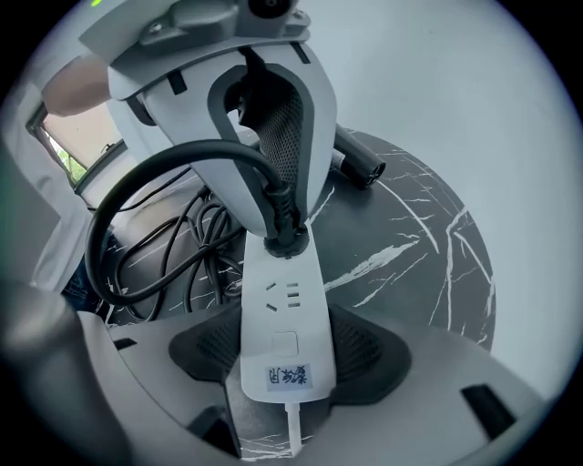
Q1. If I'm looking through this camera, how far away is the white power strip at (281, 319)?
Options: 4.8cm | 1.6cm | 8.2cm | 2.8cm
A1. 8.2cm

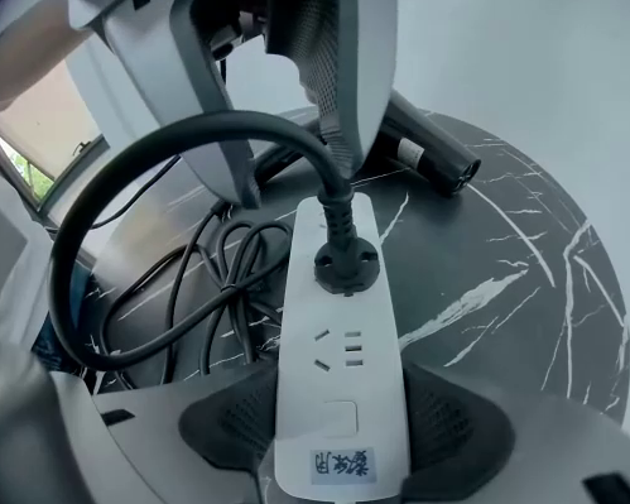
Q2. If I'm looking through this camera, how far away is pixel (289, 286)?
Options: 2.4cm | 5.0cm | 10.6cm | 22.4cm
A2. 10.6cm

